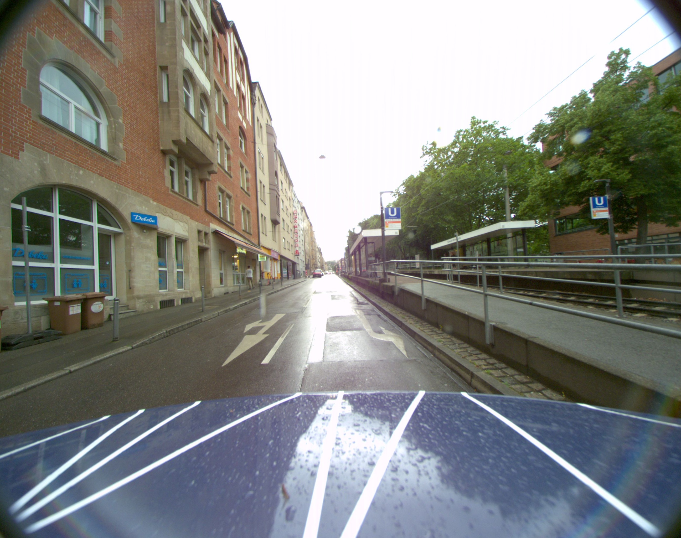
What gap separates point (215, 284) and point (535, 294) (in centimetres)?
1702

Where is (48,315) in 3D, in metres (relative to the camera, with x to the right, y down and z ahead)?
(-6.65, 1.00, 5.42)

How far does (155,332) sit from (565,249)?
129 ft

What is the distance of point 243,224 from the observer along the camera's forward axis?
19462 mm

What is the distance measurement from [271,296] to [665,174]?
81.9ft

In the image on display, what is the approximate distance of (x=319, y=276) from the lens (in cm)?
5279

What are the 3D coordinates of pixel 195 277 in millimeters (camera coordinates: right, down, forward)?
(-7209, 279, 11760)

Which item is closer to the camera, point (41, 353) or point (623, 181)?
point (41, 353)

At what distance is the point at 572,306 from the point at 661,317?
2382 mm

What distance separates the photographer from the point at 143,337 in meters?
5.78

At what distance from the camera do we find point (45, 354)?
15.6 ft

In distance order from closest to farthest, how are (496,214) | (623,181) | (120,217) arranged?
(120,217) → (623,181) → (496,214)

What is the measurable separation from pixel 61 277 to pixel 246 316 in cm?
490

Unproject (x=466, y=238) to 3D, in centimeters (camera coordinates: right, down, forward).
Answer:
(997, -264, 1919)

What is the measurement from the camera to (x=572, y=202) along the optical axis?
16.3 metres

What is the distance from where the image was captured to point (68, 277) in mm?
6361

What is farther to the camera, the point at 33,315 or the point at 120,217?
the point at 120,217

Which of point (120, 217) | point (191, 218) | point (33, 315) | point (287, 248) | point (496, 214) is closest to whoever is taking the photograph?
point (33, 315)

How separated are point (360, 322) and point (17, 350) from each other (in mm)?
7423

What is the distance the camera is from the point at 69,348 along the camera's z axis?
5156 mm

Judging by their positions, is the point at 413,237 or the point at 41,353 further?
the point at 413,237

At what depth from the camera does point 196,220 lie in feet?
39.7

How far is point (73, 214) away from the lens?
8.73m
